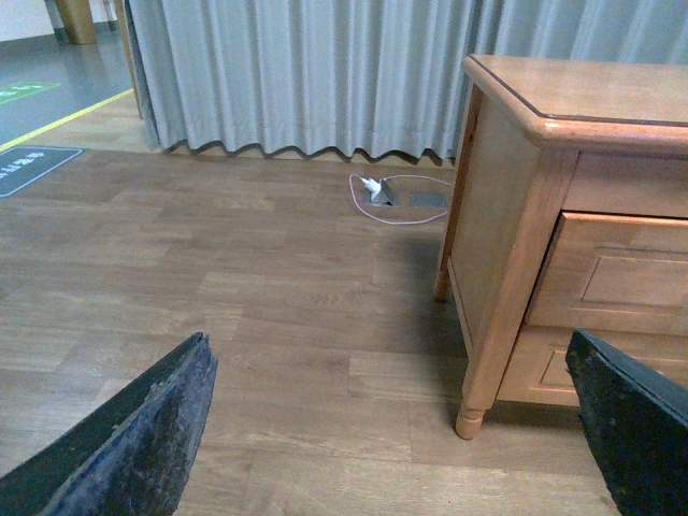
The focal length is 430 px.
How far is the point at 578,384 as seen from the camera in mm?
95

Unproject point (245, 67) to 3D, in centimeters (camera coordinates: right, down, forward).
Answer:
(-37.0, -74.5, 161.2)

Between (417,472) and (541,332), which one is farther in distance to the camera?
(417,472)

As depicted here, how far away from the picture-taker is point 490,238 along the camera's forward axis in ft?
1.934

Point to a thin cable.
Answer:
(393, 221)

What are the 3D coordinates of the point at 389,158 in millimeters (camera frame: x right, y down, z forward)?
(196, -450, 1825)

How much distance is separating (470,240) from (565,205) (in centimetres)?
29.2

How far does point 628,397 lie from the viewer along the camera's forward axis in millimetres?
79

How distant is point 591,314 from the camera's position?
1.699 ft

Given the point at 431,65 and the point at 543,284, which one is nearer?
the point at 543,284

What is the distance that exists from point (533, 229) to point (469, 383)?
0.918ft

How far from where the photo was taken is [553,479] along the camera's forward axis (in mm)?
648

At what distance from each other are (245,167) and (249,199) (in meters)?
0.308

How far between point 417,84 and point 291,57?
1.582ft

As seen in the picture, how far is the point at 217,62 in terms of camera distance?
1.594 metres

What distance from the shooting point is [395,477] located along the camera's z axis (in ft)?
2.120

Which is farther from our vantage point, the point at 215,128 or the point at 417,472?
the point at 215,128

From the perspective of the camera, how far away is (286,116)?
1714 millimetres

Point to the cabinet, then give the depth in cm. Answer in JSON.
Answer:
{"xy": [515, 215], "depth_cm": 47.0}
